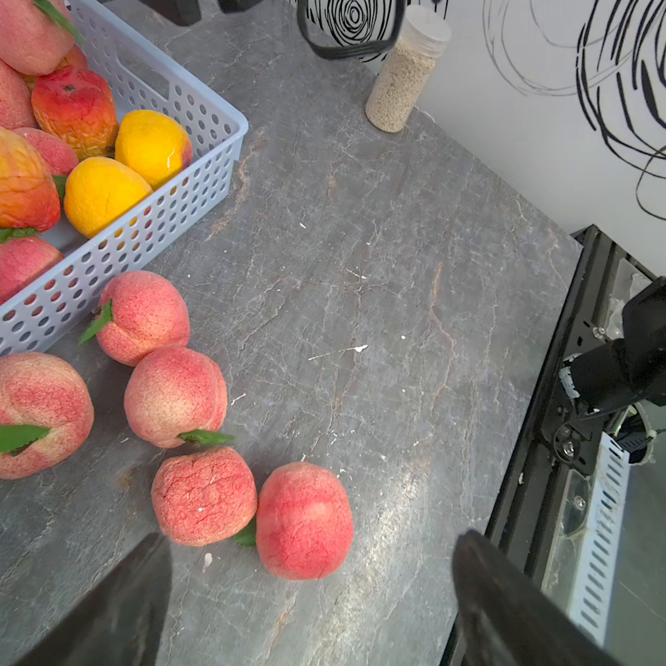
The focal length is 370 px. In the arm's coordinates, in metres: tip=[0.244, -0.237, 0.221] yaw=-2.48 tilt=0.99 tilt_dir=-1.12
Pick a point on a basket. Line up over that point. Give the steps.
Basket: at (238, 123)
Where the gripper would land: (224, 547)
Error right in the picture ≈ -0.030 m (as if seen from straight overhead; perspective puts the point's pixel right of the landing spot)
Error up in the picture ≈ 0.325 m
Picture right, in the arm's axes = (cos(yaw), sin(yaw)) = (cos(-2.48), sin(-2.48)) = (-0.789, -0.614)
Picture up, in the arm's axes = (-sin(yaw), cos(yaw)) = (0.614, -0.789)
Move = error right · picture right + error up · picture up = -0.030 · (-0.789, -0.614) + 0.325 · (0.614, -0.789) = (0.223, -0.238) m
New position = tip + move = (0.244, -0.237) + (0.223, -0.238) = (0.467, -0.475) m
Distance to move = √(0.223² + (-0.238)²) = 0.326 m
Lined up already (within 0.02 m)? 0.326 ≥ 0.02, so no
